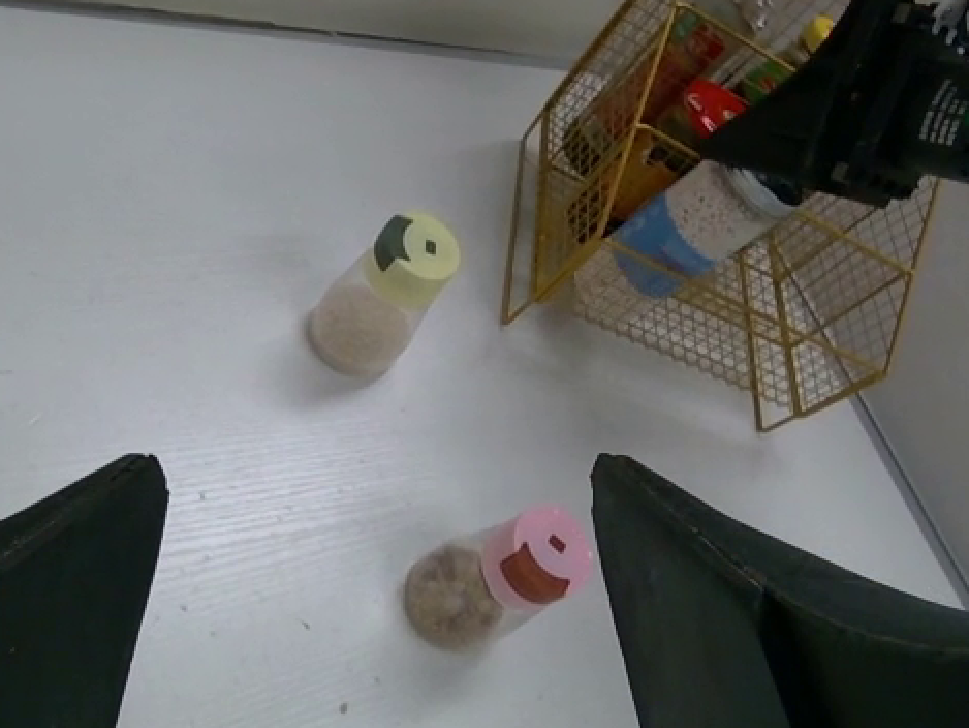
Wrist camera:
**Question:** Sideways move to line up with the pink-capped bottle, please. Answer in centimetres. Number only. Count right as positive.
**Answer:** +3.6

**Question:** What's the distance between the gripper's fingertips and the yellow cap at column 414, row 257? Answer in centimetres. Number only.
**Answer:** 30.6

